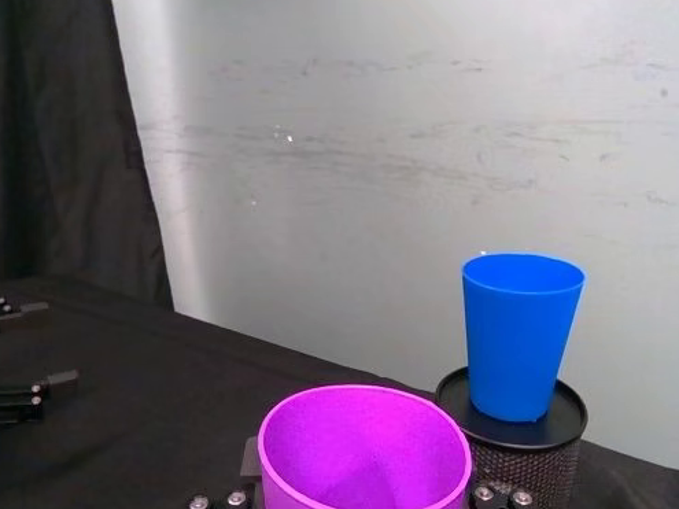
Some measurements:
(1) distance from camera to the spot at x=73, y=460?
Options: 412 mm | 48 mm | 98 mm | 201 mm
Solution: 412 mm
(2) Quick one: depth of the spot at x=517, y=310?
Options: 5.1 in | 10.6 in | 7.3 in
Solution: 10.6 in
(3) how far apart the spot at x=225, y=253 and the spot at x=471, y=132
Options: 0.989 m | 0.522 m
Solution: 0.522 m
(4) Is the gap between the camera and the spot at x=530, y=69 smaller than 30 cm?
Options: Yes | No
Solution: No
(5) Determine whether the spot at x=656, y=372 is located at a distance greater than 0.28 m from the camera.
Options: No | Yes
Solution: Yes
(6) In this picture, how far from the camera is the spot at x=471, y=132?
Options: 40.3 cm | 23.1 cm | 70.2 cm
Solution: 70.2 cm
